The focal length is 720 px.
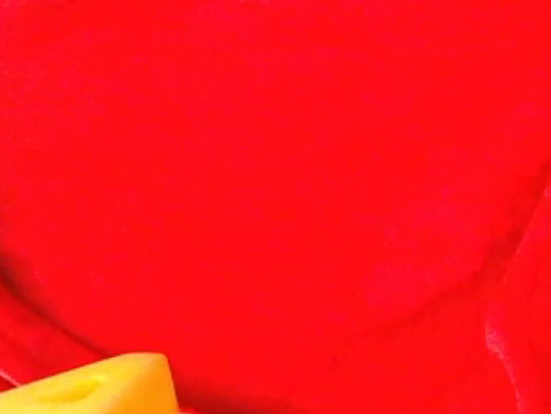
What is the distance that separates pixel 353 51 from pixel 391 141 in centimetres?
3.7

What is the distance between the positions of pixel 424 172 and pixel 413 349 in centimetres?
5.7

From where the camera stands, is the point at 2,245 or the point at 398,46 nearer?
the point at 398,46

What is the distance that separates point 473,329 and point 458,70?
8.3 cm

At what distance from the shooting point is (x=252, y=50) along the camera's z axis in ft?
0.92

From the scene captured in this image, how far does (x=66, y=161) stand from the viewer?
0.34 m

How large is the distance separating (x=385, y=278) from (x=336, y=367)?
0.04 m

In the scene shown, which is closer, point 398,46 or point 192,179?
point 398,46

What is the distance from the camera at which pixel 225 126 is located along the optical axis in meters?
0.29

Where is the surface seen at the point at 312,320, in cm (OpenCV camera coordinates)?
(1.4, 3.9, 25.9)

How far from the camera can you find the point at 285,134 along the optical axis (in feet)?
0.89

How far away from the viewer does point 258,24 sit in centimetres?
28.0

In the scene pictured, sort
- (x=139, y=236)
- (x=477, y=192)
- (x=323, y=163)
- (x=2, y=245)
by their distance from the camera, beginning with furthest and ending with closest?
(x=2, y=245)
(x=139, y=236)
(x=323, y=163)
(x=477, y=192)

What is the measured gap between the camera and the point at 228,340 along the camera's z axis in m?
0.28

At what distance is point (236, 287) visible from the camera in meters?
0.28

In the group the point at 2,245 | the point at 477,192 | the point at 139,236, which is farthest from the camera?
the point at 2,245

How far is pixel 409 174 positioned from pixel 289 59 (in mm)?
68

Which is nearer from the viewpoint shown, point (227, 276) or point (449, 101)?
point (449, 101)

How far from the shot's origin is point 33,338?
33.7cm

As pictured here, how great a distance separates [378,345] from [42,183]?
0.623 feet

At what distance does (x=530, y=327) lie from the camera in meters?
0.21

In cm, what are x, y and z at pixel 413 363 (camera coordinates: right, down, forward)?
(4.5, 5.0, 23.3)

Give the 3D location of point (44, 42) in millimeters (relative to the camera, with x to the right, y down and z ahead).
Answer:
(-110, -80, 357)
